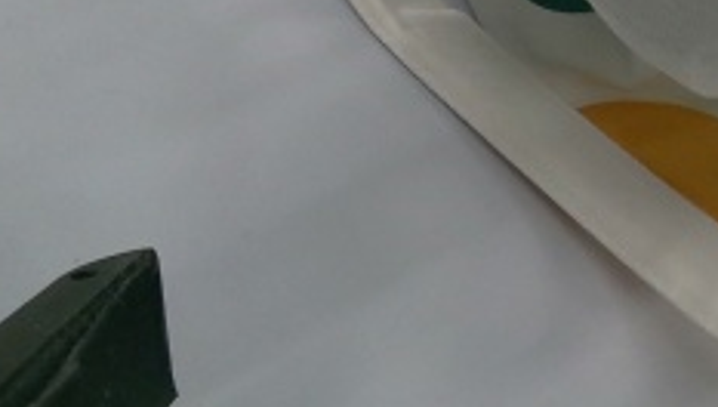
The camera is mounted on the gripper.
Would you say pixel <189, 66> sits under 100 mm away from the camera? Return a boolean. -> False
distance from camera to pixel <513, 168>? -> 203 mm.
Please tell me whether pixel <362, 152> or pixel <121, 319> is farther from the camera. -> Pixel <362, 152>.
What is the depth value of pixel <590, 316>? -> 187 mm.
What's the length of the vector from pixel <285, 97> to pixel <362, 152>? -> 27 mm.
